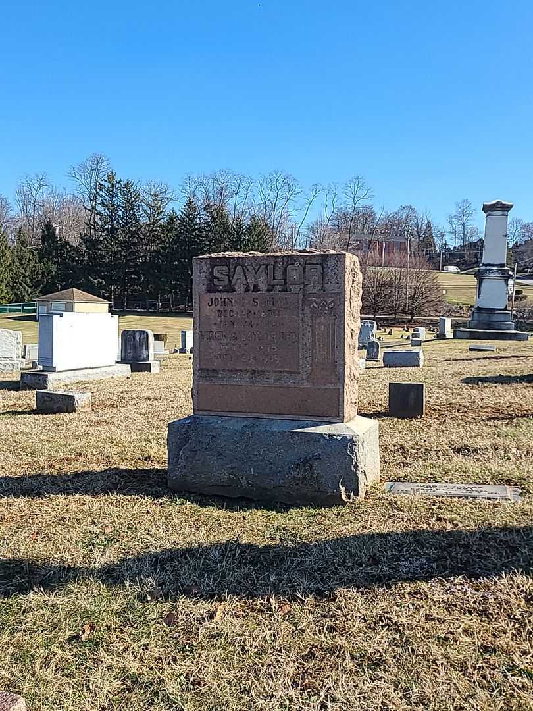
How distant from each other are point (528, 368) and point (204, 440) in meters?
9.02

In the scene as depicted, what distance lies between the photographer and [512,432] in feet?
20.3

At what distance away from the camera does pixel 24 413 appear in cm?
838

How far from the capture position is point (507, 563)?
317cm

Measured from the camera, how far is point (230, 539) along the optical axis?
12.0ft

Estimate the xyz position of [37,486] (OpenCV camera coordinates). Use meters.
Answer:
(-1.92, 1.10, 4.82)

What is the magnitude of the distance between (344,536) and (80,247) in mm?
50004

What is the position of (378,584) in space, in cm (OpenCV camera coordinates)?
(59, 121, 305)

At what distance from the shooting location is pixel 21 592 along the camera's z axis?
312cm

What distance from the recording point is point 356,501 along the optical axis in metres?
4.23

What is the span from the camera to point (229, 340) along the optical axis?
16.0ft

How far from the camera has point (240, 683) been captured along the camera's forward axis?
2.40m

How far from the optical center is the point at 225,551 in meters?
3.49

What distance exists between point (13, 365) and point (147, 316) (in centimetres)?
3266

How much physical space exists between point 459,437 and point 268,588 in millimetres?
3668

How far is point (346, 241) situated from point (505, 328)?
110 feet

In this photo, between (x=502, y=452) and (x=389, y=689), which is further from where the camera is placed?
(x=502, y=452)

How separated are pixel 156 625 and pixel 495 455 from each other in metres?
3.72

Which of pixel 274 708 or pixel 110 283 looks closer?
pixel 274 708

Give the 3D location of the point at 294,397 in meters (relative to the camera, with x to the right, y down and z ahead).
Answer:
(0.23, 0.34, 4.66)

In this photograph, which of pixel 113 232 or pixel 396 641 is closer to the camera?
pixel 396 641

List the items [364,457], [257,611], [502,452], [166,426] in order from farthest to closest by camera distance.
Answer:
1. [166,426]
2. [502,452]
3. [364,457]
4. [257,611]

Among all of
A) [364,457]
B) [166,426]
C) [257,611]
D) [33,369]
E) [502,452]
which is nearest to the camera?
[257,611]
